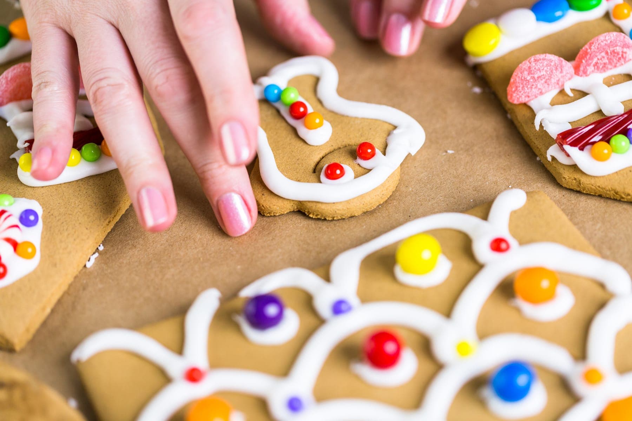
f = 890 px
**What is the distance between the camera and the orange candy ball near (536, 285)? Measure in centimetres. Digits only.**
29.7

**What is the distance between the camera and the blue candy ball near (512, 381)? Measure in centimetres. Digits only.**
27.7

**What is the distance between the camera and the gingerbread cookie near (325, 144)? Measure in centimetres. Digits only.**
36.7

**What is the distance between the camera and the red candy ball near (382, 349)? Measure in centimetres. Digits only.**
28.5

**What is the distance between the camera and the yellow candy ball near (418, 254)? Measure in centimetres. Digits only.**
30.8

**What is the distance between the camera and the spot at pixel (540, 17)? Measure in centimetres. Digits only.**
39.9

